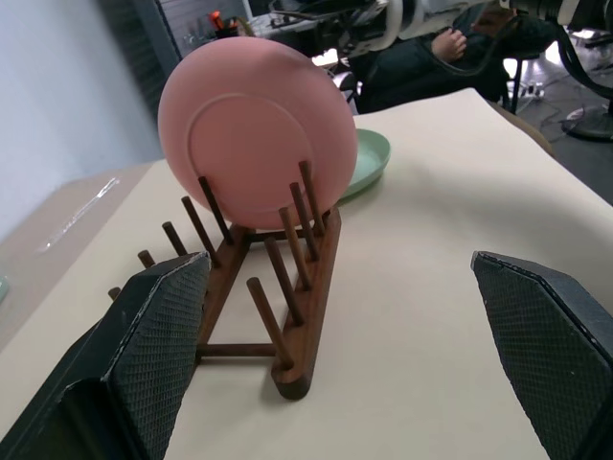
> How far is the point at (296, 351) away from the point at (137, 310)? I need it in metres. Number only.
0.204
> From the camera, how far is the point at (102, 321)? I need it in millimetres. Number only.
68
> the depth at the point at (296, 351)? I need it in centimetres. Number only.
25.9
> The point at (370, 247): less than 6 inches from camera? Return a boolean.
False
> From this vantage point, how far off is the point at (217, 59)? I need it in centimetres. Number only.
29.6
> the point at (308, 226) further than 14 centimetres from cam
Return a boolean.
True
